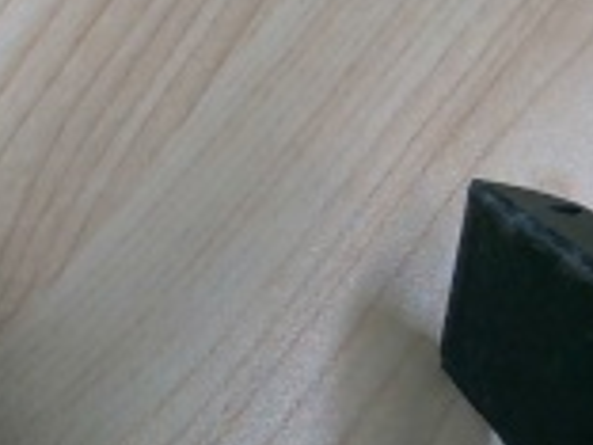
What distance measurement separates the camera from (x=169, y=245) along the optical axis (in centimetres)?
11.0

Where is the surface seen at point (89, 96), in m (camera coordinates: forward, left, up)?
(0.119, 0.030, 0.019)

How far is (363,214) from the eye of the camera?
0.119 metres

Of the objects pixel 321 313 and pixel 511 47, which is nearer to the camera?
pixel 321 313

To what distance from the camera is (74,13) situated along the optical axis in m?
0.125

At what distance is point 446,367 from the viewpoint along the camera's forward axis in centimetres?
11.0

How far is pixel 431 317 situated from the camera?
0.374ft

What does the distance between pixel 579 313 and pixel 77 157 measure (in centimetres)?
6.7

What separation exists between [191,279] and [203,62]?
0.036 metres

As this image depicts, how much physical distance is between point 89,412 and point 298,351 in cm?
2.8

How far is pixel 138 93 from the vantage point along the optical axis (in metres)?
0.121

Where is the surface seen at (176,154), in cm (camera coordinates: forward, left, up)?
(11.7, 1.7, 1.0)

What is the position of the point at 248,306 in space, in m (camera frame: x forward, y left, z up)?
(0.109, 0.007, -0.011)

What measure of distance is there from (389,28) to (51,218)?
0.202 feet

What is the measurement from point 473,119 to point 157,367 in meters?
0.061

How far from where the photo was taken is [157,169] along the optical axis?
0.379ft

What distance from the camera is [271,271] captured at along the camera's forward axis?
112mm

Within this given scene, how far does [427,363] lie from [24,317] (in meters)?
0.052

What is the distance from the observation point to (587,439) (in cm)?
7.7
